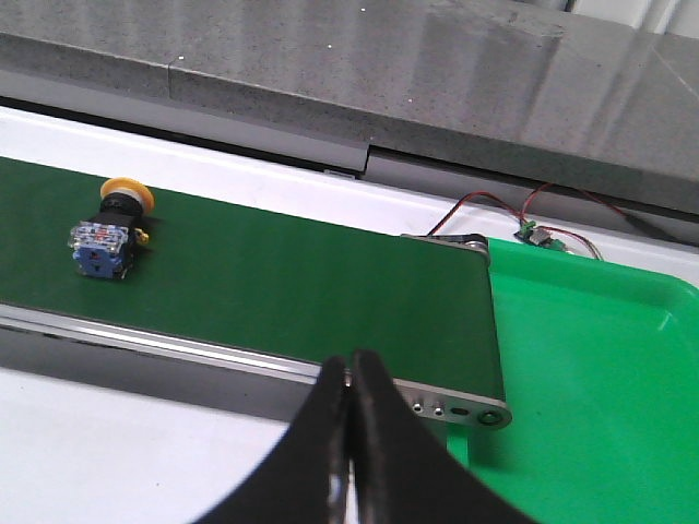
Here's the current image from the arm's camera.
estimated 3D distance, the green tray at (601,360) to point (130,94) - 55 cm
nearer to lens (point (355,285) / point (615,372)) - point (355,285)
distance from camera to the green tray at (601,360) - 48 cm
point (130,94) depth - 60 cm
point (371,64) depth - 68 cm
depth reading for point (469,210) - 63 cm
camera range to point (283,97) - 57 cm
